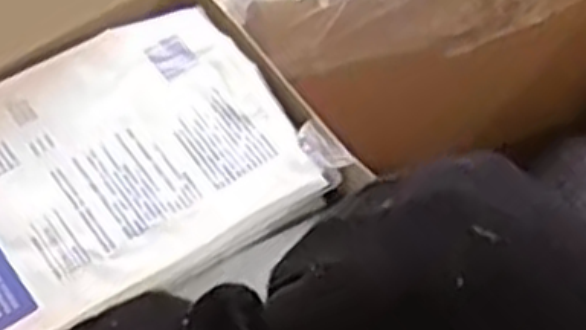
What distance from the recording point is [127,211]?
447 millimetres

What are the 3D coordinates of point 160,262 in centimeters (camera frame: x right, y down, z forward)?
(-5.5, 4.0, 43.8)

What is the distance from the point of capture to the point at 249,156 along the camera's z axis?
463 millimetres

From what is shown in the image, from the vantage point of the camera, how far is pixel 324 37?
2.024 feet

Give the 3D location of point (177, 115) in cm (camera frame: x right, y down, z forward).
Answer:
(-5.1, -2.2, 47.4)

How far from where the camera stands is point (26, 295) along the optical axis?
1.397ft

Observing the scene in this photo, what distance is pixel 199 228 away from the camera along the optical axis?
17.58 inches

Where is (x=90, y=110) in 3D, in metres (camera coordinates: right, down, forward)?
(-0.089, -0.024, 0.473)

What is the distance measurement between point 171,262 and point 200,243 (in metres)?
0.015

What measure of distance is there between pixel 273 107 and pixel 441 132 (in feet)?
1.059

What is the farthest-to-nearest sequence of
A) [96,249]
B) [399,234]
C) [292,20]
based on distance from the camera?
[292,20], [96,249], [399,234]

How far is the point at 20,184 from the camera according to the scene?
45.5 centimetres

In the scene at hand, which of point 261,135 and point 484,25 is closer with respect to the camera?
point 261,135

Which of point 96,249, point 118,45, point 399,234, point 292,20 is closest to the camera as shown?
point 399,234

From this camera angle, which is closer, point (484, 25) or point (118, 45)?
point (118, 45)

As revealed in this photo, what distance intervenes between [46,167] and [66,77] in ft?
0.155

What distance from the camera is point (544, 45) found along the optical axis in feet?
2.480

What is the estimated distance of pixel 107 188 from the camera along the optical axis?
453 millimetres

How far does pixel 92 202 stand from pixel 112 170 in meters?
0.017

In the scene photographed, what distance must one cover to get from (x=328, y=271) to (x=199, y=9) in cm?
25.9

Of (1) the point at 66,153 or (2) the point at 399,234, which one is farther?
(1) the point at 66,153

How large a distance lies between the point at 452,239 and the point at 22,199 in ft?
0.790

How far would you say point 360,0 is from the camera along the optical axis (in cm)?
61.3
